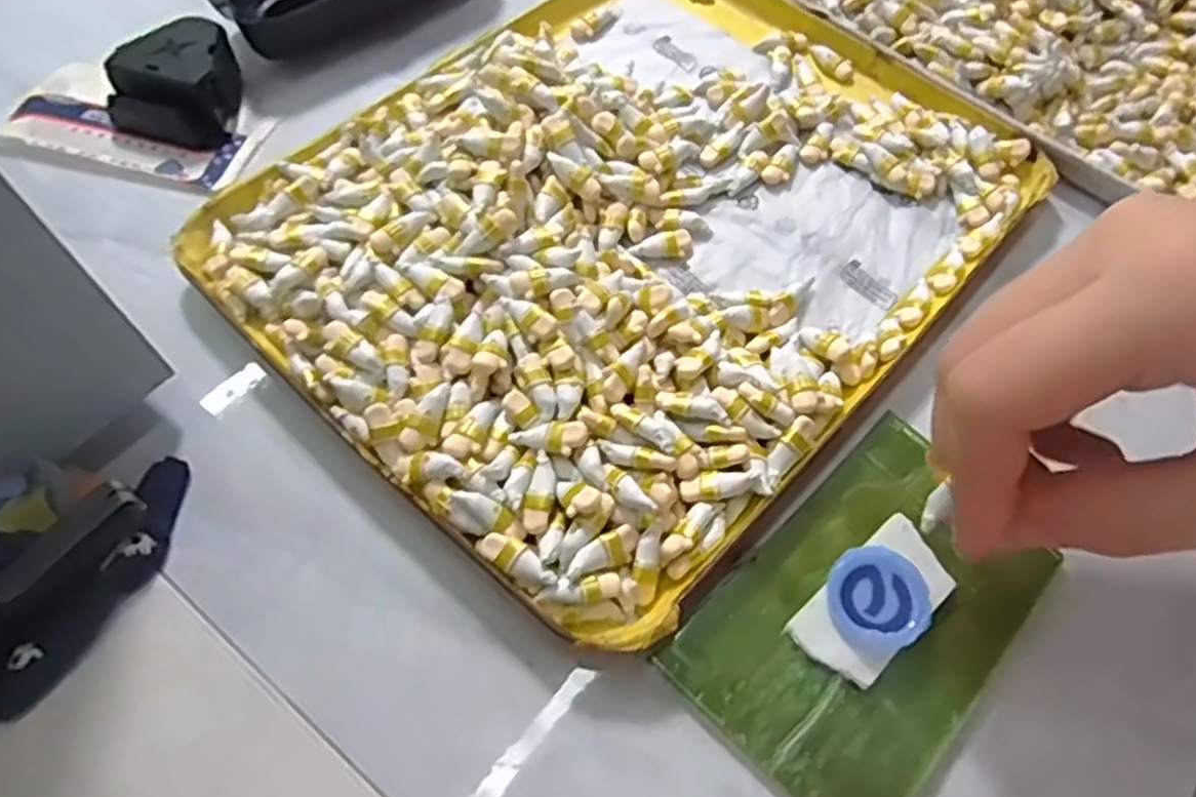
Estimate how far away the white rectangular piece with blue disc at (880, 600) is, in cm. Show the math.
Edges: (814, 660), (929, 546)
Actual span ≈ 4.3 cm
Span in the image = √((929 - 814)² + (660 - 546)²) = 162 px
Focal length ≈ 800 px
Depth = focal length × actual span / span in the image = 800 × 4.3 / 162 = 21.2 cm
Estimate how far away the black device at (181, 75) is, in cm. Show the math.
Edges: (107, 78), (242, 79)
Actual span ≈ 4.9 cm
Span in the image = √((242 - 107)² + (79 - 78)²) = 135 px
Depth = focal length × actual span / span in the image = 800 × 4.9 / 135 = 29.0 cm
